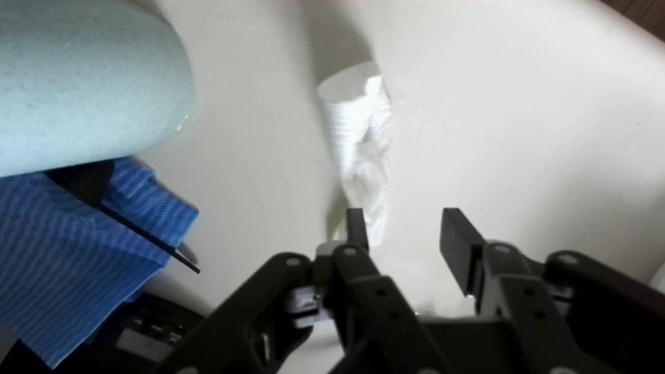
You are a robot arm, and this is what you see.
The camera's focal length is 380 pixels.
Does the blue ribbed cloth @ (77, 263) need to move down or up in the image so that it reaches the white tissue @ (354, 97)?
Up
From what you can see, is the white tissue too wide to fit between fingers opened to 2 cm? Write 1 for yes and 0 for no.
1
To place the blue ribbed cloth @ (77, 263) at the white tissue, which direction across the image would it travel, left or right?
Right
